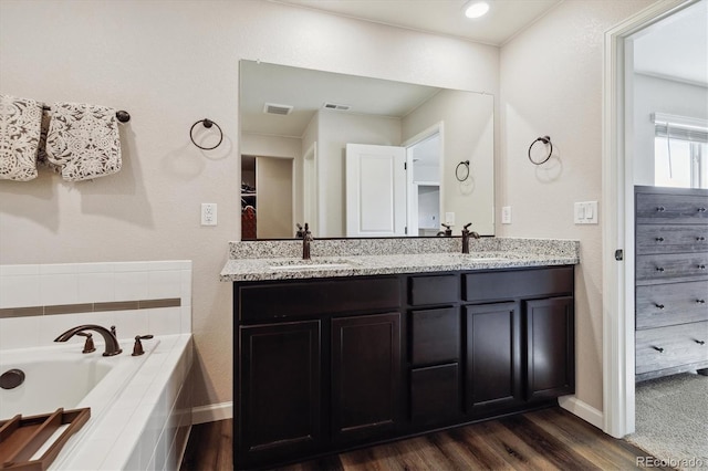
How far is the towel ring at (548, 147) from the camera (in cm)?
217.0
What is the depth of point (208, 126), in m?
1.921
